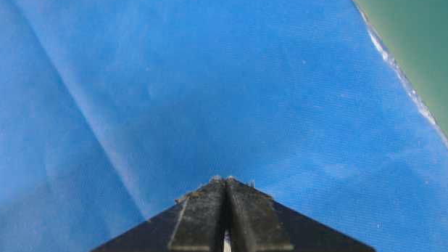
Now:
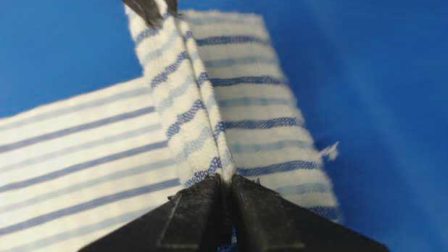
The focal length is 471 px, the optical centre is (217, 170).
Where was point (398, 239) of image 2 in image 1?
out of view
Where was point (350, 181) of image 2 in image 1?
out of view
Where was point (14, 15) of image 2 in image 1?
out of view
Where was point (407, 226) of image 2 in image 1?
out of view
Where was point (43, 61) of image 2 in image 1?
out of view
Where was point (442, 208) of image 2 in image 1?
out of view
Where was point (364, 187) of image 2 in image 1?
out of view
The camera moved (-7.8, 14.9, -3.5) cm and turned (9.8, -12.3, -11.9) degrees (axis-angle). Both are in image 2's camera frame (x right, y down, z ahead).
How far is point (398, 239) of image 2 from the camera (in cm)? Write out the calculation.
Match in image 1: out of view, so can't triangulate
Estimated depth ~ 24.9 cm
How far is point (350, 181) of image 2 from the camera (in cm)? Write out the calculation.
Match in image 1: out of view, so can't triangulate
Estimated depth ~ 26.3 cm
